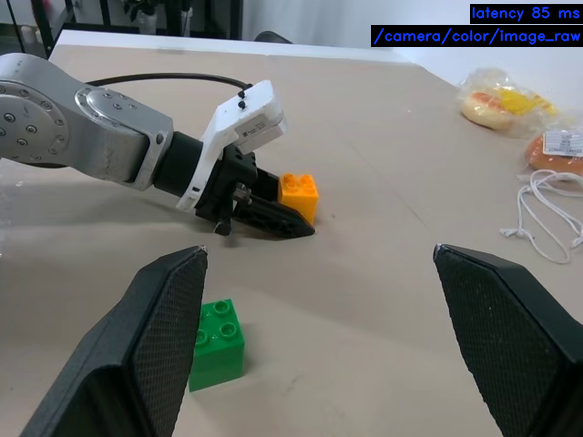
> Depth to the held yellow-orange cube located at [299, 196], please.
Around 31.0 cm.
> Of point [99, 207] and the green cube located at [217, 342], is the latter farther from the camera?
No.
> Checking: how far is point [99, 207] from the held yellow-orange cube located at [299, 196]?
Around 17.3 cm.
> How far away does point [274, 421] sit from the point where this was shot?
Around 19.7 cm.
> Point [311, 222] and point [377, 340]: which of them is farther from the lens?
Point [311, 222].
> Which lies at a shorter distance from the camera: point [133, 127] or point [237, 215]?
Point [133, 127].
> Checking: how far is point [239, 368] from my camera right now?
Around 20.8 cm.
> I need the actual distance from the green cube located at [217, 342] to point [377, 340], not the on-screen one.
Around 11.4 cm.
